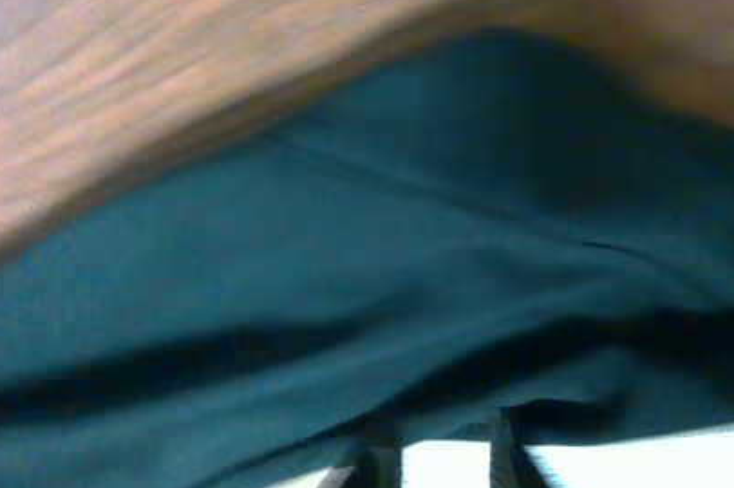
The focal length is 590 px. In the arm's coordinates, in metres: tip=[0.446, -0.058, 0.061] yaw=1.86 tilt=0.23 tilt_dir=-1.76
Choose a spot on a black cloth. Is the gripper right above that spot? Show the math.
Black cloth: at (494, 241)
Where the gripper would land: (496, 298)
Gap right in the picture ≈ -0.001 m
Gap up in the picture ≈ 0.016 m
Picture right, in the arm's axes = (cos(yaw), sin(yaw)) = (cos(1.86), sin(1.86)) = (-0.285, 0.958)
Picture up, in the arm's axes = (-sin(yaw), cos(yaw)) = (-0.958, -0.285)
Move = gap right × picture right + gap up × picture up = -0.001 × (-0.285, 0.958) + 0.016 × (-0.958, -0.285) = (-0.015, -0.006) m
New position = tip + move = (0.446, -0.058) + (-0.015, -0.006) = (0.431, -0.064) m
Length of the move = √((-0.015)² + (-0.006)²) = 0.016 m
Lined up (within 0.02 m)? 0.016 < 0.02, so yes
